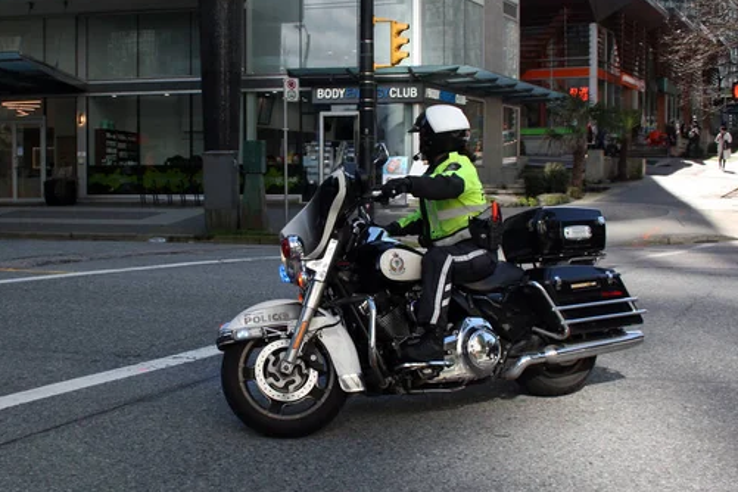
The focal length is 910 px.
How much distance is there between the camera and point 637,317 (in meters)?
5.83

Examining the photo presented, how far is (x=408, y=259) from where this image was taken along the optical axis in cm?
520

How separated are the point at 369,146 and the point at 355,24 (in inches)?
454

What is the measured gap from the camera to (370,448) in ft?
16.5

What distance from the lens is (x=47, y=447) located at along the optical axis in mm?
5088

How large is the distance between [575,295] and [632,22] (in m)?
48.6

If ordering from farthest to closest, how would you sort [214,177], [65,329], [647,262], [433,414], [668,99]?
[668,99] → [214,177] → [647,262] → [65,329] → [433,414]

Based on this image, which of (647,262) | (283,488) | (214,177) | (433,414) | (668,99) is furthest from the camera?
(668,99)

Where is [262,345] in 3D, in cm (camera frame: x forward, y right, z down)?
(511, -59, 55)

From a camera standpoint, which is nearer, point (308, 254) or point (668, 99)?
point (308, 254)

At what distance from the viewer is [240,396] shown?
509 cm

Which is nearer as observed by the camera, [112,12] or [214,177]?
[214,177]

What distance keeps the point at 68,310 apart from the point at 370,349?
212 inches

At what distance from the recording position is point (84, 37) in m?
28.3

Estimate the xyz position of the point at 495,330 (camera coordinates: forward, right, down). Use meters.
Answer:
(5.48, 0.76, 0.51)

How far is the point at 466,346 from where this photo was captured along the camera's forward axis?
5201 mm

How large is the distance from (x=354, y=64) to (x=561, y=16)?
73.6 feet

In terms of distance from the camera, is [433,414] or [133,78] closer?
[433,414]

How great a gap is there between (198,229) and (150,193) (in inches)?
315

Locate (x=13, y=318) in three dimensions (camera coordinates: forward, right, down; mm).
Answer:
(8979, -3457, 711)

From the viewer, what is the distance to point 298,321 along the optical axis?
197 inches

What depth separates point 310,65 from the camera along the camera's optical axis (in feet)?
87.2

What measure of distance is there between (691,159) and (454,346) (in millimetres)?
40486
